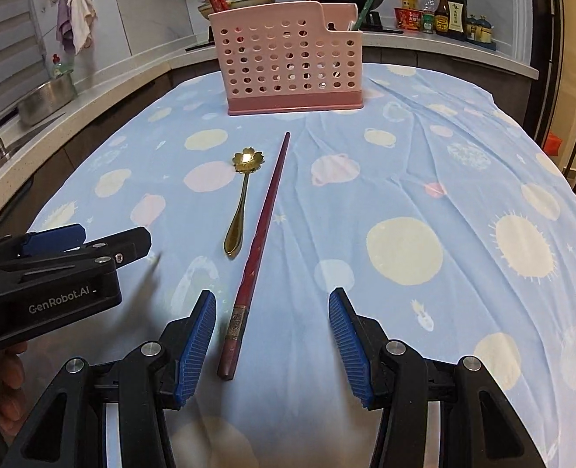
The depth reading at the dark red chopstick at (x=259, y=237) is 176 mm.
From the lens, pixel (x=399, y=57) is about 643 mm away.
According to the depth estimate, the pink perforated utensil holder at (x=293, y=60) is 278 mm from the camera.
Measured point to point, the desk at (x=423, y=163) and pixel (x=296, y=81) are 185 mm apart.
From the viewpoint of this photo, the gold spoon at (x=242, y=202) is 204 mm away.
